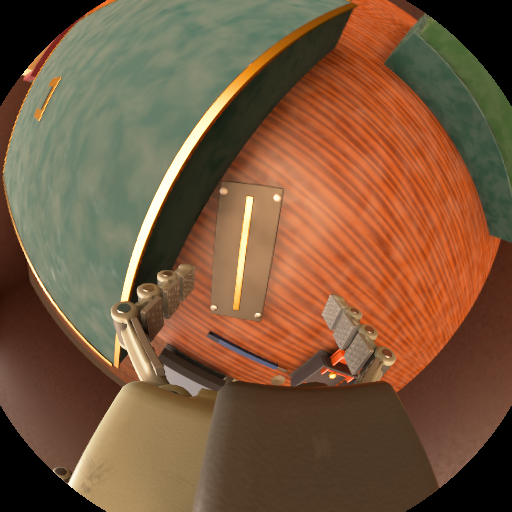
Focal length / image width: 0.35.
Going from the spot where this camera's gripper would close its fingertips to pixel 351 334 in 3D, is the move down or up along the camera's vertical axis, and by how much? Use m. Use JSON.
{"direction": "down", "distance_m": 0.022}

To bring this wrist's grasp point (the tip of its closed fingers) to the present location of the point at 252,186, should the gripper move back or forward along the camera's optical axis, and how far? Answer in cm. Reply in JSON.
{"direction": "forward", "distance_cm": 8.9}

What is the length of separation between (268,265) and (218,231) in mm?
89

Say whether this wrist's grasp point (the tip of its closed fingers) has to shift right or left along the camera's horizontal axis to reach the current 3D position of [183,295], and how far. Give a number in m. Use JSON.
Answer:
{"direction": "left", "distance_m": 0.060}

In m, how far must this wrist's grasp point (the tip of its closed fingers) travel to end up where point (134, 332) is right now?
0.104

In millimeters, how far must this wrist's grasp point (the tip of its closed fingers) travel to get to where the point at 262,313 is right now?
160

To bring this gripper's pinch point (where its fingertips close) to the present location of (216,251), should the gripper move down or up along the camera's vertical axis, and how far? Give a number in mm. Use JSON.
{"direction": "up", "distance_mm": 38}

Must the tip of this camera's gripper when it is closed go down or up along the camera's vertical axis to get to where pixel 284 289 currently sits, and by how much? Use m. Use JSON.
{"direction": "down", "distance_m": 0.024}

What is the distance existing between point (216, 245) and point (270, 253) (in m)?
0.081

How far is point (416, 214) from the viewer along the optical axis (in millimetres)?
235

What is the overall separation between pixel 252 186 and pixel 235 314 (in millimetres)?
207

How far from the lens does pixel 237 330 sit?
1.044 ft

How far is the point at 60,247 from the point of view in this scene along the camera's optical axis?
0.154m

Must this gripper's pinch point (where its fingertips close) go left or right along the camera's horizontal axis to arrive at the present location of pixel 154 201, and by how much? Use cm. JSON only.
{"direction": "left", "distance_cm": 8.9}

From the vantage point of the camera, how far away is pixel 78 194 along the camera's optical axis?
0.131 meters

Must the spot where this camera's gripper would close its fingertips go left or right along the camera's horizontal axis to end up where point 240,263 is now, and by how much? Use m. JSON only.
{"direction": "left", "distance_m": 0.028}

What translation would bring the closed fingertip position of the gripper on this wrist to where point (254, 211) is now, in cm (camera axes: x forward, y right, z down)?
(9.9, -0.7, -9.3)

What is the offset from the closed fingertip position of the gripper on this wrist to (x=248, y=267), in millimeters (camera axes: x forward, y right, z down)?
(122, -17, -13)

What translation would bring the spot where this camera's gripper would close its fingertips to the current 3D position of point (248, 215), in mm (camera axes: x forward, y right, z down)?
(100, -16, -88)

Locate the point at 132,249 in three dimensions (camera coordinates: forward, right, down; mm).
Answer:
(145, -120, -6)
